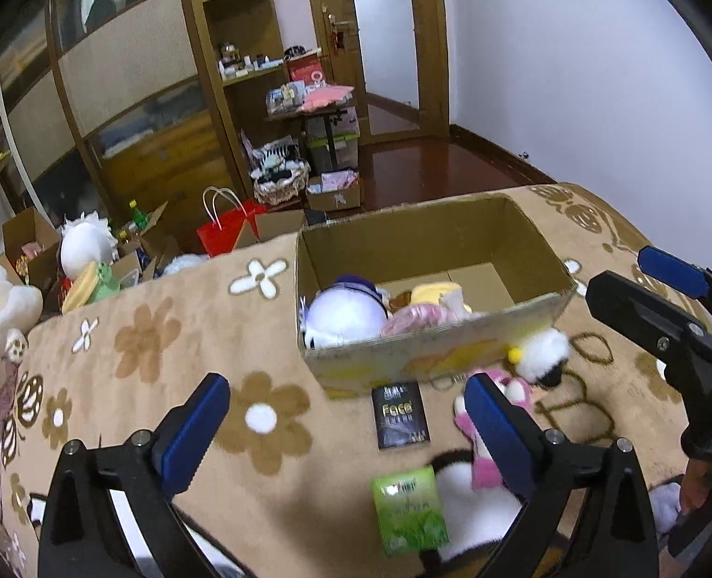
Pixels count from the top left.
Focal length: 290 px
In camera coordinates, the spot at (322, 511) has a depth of 20.1cm.
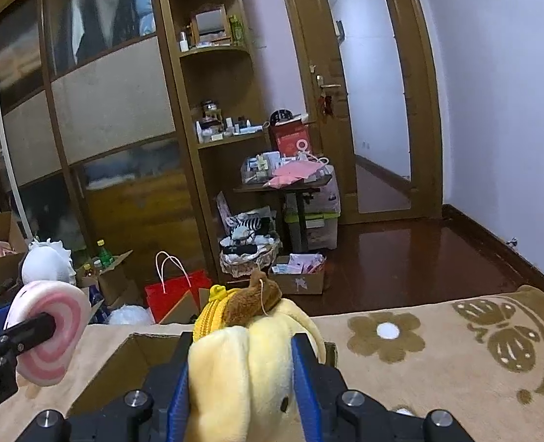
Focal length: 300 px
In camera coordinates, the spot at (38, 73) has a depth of 115.7cm.
